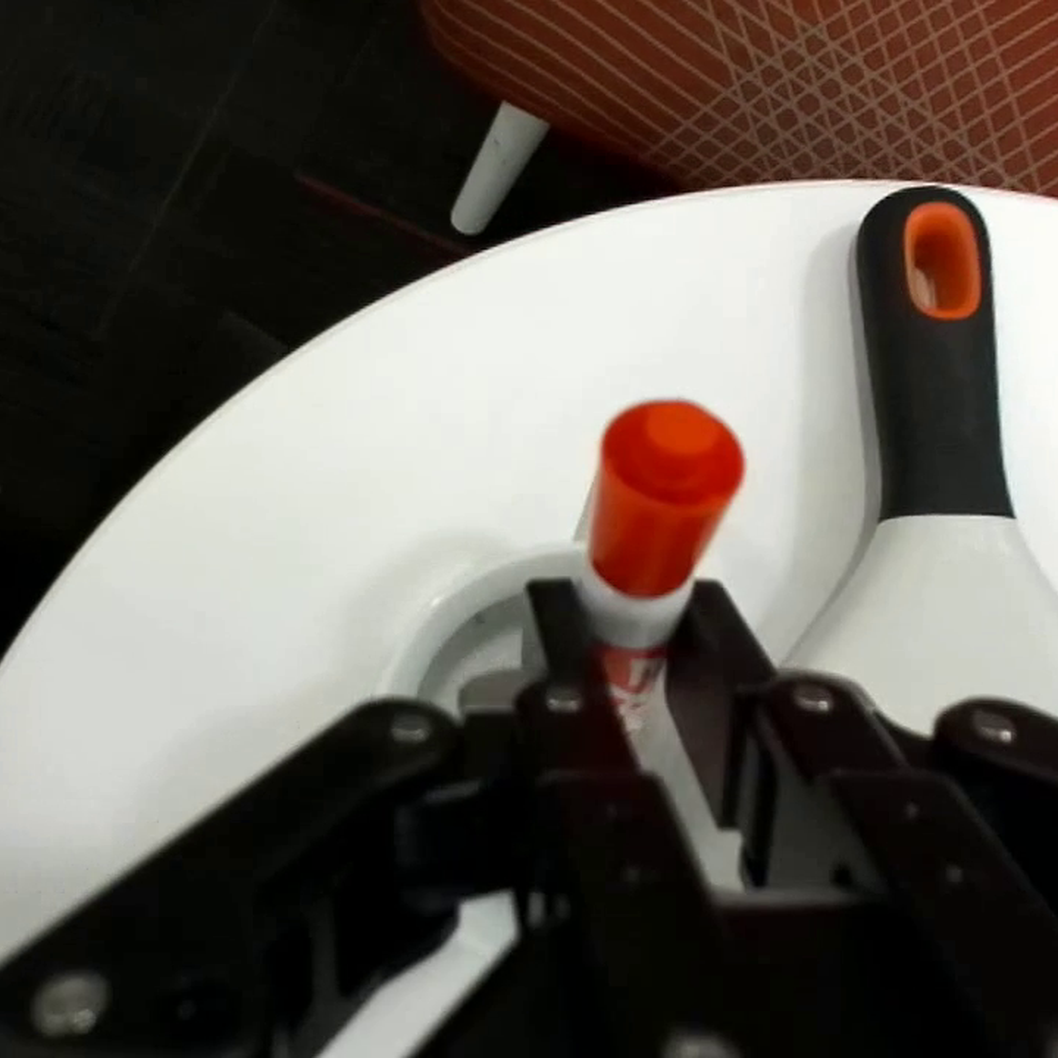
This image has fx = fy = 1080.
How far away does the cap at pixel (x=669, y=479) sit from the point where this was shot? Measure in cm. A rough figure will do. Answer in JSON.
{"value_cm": 13}
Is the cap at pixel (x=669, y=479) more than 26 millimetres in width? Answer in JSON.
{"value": false}
